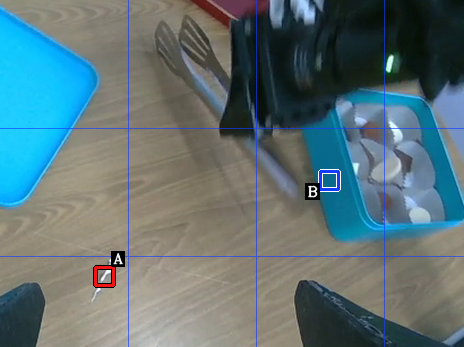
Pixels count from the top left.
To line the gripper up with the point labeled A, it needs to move 6.1 centimeters left.
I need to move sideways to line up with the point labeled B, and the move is 19.3 centimeters right.
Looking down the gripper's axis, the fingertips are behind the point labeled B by 31.2 centimeters.
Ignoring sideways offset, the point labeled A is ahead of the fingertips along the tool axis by 15.5 centimeters.
